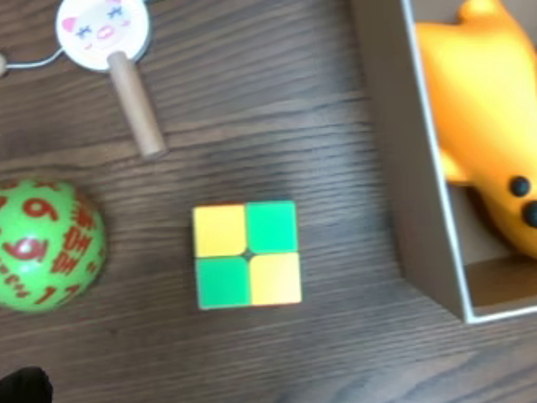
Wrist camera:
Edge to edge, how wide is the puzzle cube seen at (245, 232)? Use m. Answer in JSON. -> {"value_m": 0.048}
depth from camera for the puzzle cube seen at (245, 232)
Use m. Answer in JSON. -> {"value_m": 0.251}
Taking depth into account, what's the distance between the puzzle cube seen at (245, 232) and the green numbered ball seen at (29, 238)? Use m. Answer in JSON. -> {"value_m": 0.095}
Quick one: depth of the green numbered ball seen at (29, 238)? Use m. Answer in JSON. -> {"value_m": 0.232}
